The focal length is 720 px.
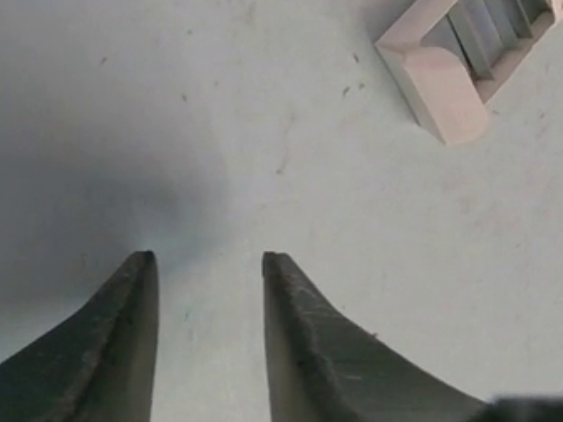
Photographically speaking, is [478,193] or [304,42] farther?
[478,193]

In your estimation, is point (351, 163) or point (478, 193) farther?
point (478, 193)

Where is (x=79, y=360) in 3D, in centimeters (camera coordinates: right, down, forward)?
(-2.5, 1.8, 8.8)

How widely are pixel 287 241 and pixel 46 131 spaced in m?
0.066

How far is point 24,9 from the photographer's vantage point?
0.126 meters

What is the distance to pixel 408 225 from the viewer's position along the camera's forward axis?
0.200m

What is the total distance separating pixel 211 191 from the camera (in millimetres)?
158

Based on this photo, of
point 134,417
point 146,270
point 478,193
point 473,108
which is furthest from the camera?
point 478,193

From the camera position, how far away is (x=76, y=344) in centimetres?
9.3

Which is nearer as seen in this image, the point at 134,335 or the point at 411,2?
the point at 134,335

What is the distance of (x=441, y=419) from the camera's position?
7.0 cm

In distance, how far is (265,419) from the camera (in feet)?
0.591

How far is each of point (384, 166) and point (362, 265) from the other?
2.6 cm

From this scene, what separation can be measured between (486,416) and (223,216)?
128mm

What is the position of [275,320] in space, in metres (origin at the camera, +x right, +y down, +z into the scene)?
(-0.001, 0.018, 0.120)

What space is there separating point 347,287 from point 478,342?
0.061 metres

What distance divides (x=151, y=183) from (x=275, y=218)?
0.035 m

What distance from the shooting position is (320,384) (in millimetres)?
82

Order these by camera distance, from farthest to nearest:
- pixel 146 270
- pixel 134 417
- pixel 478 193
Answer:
pixel 478 193 → pixel 146 270 → pixel 134 417

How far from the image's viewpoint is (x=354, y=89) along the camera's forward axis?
0.179 m

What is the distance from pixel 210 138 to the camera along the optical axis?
0.512 feet

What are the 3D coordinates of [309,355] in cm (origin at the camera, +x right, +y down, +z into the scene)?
(0.3, 1.8, 9.2)
